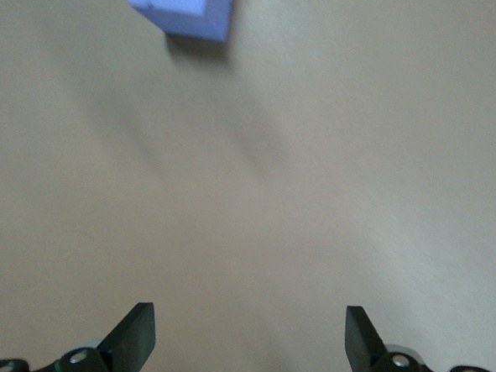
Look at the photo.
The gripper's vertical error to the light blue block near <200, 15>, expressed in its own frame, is 18.9 cm up.
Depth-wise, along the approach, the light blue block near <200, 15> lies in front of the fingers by 8.7 cm.
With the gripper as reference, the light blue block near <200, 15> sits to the left.
